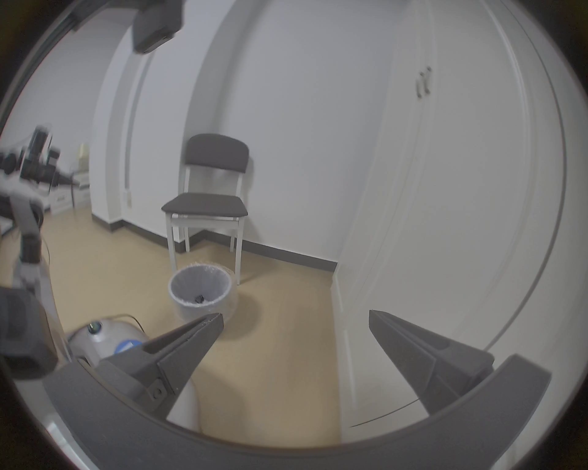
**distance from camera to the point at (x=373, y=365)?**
Approximately 0.315m.

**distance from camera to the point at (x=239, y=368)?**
Approximately 0.453m.

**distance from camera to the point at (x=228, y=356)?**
Approximately 0.485m.

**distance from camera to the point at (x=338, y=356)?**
Approximately 0.547m.

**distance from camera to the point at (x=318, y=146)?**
Approximately 0.916m.

